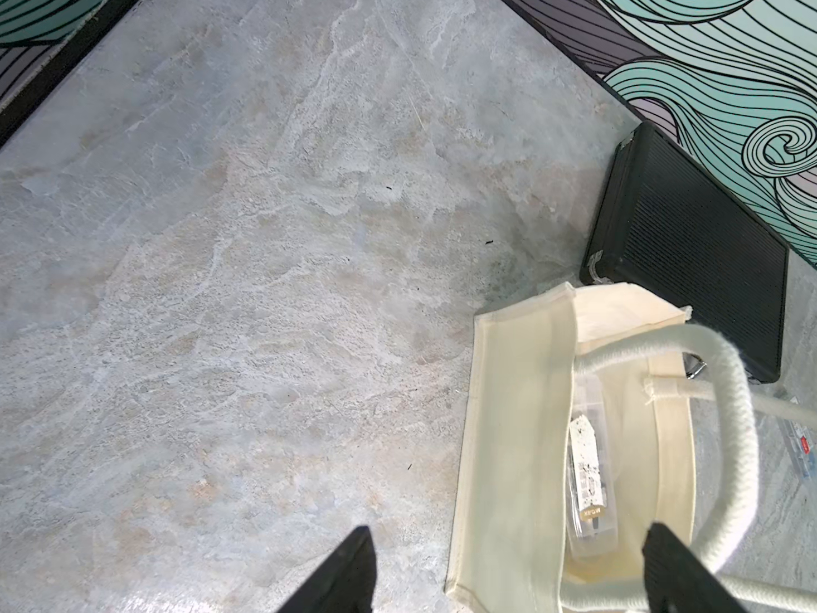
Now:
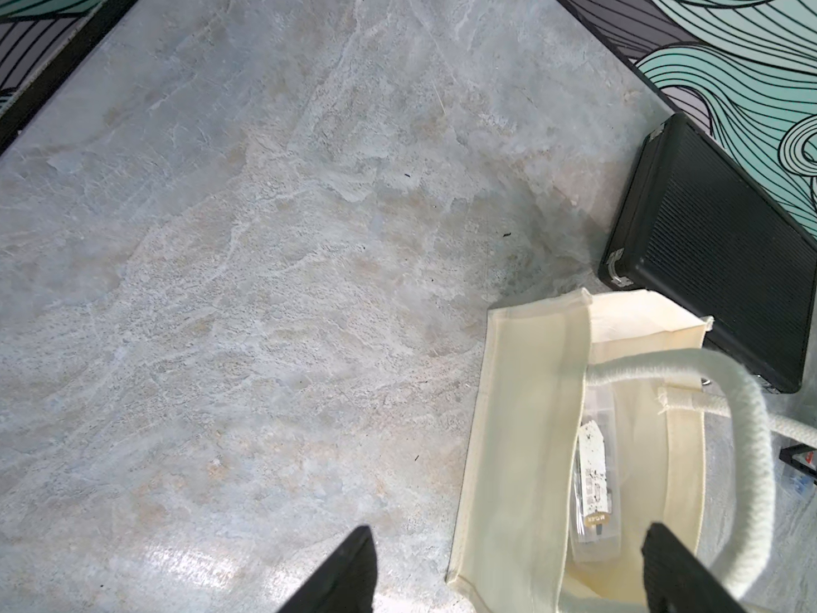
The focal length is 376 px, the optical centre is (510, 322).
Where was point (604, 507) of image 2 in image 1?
[599, 501]
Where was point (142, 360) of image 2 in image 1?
[123, 381]
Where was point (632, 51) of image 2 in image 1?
[599, 66]
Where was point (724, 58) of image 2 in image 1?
[685, 70]
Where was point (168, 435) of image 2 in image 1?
[151, 457]
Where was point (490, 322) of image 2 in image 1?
[477, 328]
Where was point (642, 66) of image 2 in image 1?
[610, 80]
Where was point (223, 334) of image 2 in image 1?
[207, 350]
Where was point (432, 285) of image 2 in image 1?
[418, 294]
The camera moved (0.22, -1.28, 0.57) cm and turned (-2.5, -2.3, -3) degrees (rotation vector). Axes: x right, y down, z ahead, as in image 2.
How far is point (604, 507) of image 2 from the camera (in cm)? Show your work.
Same point in image 1: (599, 501)
Lens distortion: small, but non-square pixels can throw off triangulation
Depth ≈ 30.1 cm
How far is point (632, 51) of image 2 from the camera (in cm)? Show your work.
Same point in image 1: (599, 66)
Lens distortion: small, but non-square pixels can throw off triangulation
Depth ≈ 52.5 cm
